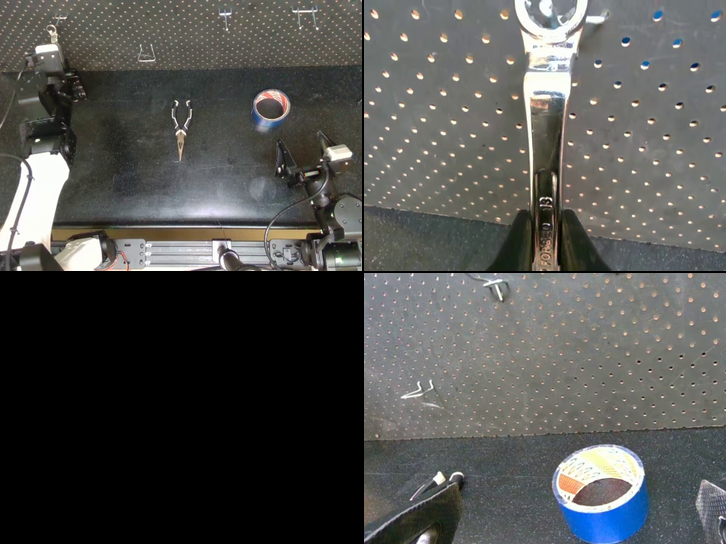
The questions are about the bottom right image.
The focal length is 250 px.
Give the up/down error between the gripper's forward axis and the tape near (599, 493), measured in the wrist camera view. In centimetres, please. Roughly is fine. 15 cm down.
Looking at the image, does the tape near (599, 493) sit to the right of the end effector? Yes.
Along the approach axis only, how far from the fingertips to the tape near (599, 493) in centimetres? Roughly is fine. Around 14 cm.
